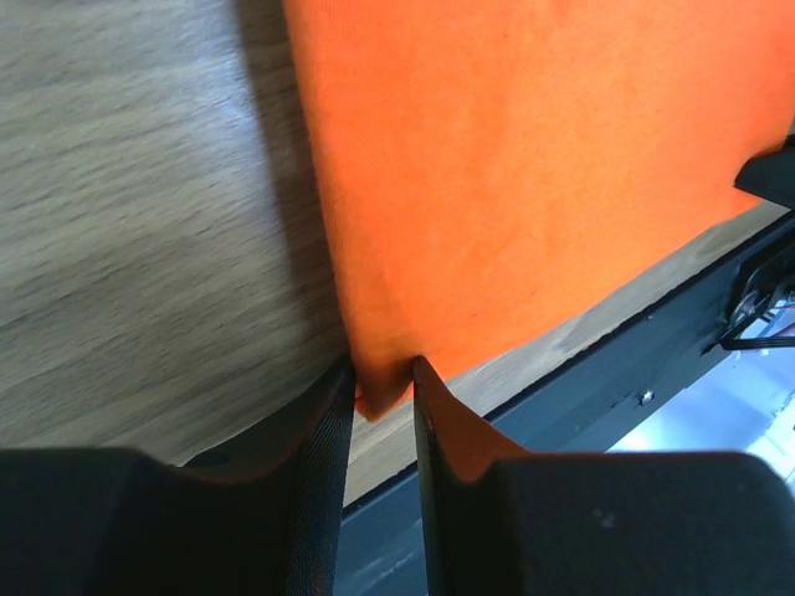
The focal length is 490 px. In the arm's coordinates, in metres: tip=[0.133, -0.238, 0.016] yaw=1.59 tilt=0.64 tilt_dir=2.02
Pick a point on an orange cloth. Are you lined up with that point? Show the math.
Orange cloth: at (517, 152)
Going straight down, the gripper lands at: (379, 365)
Offset right in the image ≈ 0.043 m
Offset up in the image ≈ 0.059 m
Image right, in the arm's axes = (cos(yaw), sin(yaw)) = (cos(1.59), sin(1.59)) = (-0.019, 1.000)
Image up, in the arm's axes = (-sin(yaw), cos(yaw)) = (-1.000, -0.019)
Move = offset right · image right + offset up · image up = 0.043 · (-0.019, 1.000) + 0.059 · (-1.000, -0.019) = (-0.060, 0.042) m
New position = tip + move = (0.133, -0.238) + (-0.060, 0.042) = (0.073, -0.196) m
Distance to move = √((-0.060)² + 0.042²) = 0.073 m
Lined up (within 0.02 m)? 0.073 ≥ 0.02, so no
